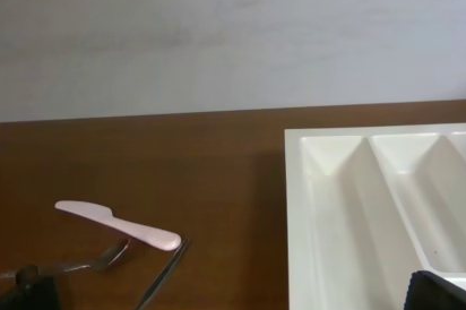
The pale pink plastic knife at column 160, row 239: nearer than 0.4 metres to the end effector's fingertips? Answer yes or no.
Yes
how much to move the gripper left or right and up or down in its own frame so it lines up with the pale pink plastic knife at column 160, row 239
Left by 0.074 metres, down by 0.154 metres
